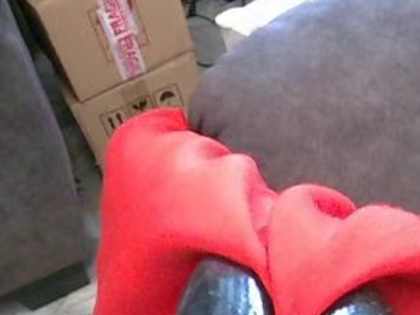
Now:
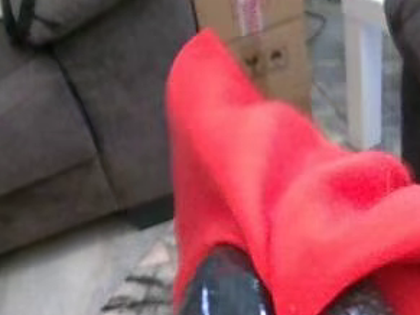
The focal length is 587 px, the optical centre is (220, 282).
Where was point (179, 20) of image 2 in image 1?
[14, 89]
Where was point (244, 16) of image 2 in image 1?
[121, 59]
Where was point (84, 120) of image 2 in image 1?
out of view
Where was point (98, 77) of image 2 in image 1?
out of view
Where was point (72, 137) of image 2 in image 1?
out of view
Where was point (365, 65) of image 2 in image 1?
hidden
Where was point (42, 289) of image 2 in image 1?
out of view
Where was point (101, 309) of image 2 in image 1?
out of view
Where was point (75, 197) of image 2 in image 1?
out of view
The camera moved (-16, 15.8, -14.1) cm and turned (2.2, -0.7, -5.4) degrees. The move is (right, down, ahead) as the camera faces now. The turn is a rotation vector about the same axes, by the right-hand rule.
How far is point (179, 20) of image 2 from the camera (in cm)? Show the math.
Same point in image 1: (14, 89)
Lens distortion: small
Corrected for the turn = (14, 89) rotated by (-2.2, 0.7, 5.4) degrees = (42, 97)
Disparity in x = 42 - 179 = -137 px
Pixels from centre = 42 - 220 = -178 px
Depth = (focal length * move right - pixels from centre * move ahead) / disparity = (587 * (-16) - (-178) * (-14.1)) / (-137) = (-9392 - 2509.8) / (-137) = -11901.8 / (-137) = 86.9 cm
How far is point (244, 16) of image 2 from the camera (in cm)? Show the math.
Same point in image 1: (121, 59)
Lens distortion: small
Corrected for the turn = (121, 59) rotated by (-2.2, 0.7, 5.4) degrees = (150, 77)
Disparity in x = 150 - 244 = -94 px
Pixels from centre = 150 - 220 = -70 px
Depth = (focal length * move right - pixels from centre * move ahead) / disparity = (587 * (-16) - (-70) * (-14.1)) / (-94) = (-9392 - 987) / (-94) = -10379 / (-94) = 110.4 cm
